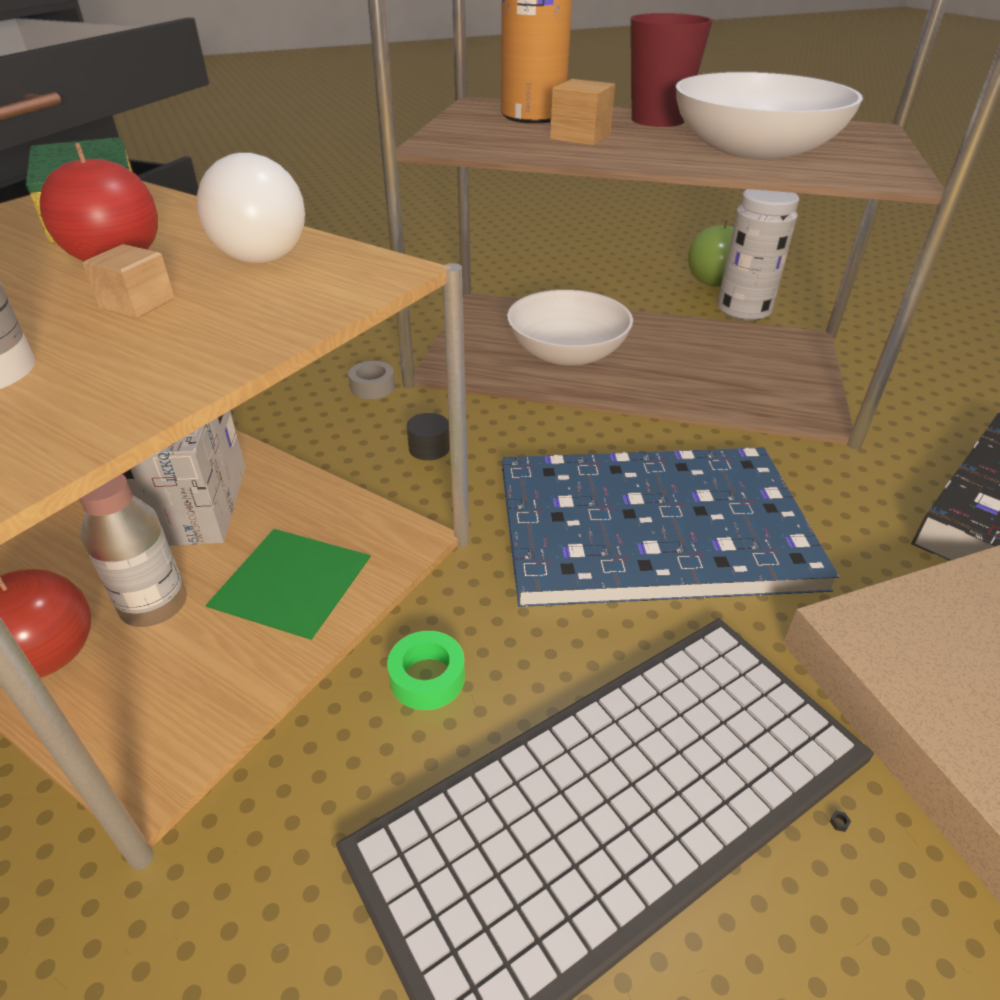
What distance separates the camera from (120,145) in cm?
52.6

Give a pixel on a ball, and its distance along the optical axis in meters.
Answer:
(250, 208), 0.421 meters

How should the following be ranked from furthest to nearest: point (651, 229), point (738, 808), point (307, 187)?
point (307, 187)
point (651, 229)
point (738, 808)

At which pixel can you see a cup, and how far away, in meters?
(663, 63), 0.686 meters

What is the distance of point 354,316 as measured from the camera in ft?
1.342

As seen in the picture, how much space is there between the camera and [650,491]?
2.097ft

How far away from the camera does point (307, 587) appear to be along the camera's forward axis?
0.559 meters

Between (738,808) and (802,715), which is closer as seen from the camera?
(738,808)

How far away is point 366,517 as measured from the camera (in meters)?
0.624

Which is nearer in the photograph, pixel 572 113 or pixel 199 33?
pixel 572 113

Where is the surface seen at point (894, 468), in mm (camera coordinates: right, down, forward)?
(373, -30, 694)

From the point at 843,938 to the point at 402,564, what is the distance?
1.213ft

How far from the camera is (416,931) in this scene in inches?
14.70

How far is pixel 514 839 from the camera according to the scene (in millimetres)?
409

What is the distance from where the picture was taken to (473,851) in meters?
0.401

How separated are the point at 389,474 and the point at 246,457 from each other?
0.445 ft

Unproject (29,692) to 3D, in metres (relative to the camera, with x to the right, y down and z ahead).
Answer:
(-0.196, 0.080, 0.306)

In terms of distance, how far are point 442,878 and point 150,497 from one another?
14.02 inches

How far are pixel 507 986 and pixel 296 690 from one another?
0.732ft
